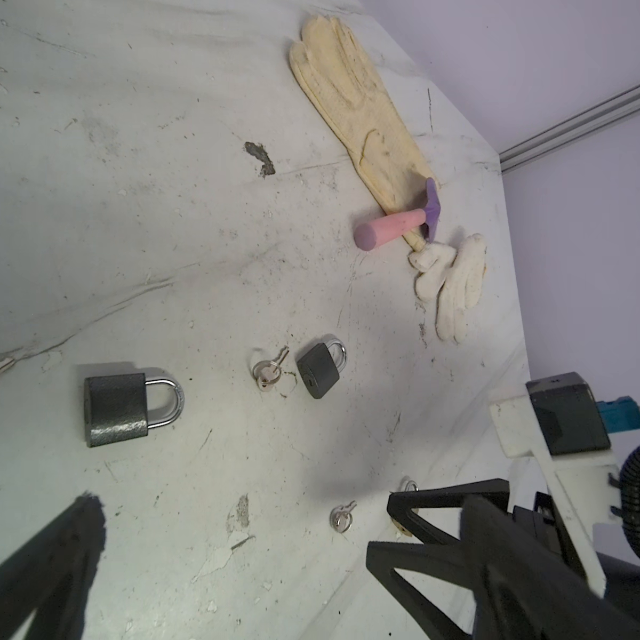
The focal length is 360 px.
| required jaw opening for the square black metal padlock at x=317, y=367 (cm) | 3 |
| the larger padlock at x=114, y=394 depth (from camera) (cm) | 18 |
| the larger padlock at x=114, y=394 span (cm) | 5 |
